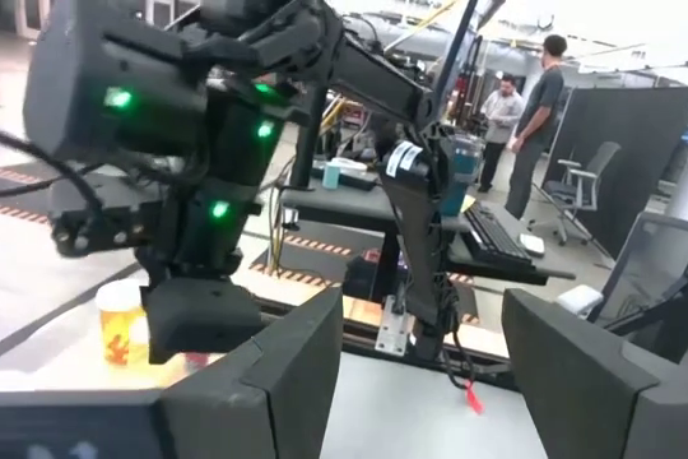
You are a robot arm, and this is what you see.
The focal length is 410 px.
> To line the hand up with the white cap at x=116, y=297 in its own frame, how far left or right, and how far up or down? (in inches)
Move the gripper 9.8 inches left and 4.8 inches down.
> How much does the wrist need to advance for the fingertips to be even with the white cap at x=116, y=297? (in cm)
22.3 centimeters along the approach axis.
